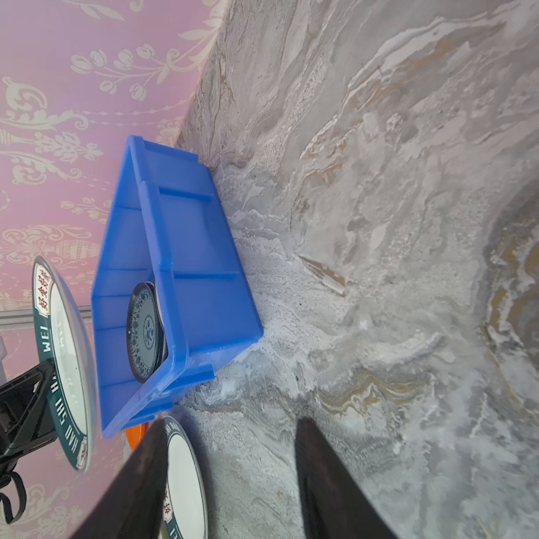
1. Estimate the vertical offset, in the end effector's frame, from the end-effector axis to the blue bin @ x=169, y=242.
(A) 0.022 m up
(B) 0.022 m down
B
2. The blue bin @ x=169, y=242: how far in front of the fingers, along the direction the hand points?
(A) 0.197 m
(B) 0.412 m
A
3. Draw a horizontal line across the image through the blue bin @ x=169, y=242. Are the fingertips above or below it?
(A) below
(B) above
A
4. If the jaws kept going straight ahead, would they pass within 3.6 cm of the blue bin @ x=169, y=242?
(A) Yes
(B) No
B
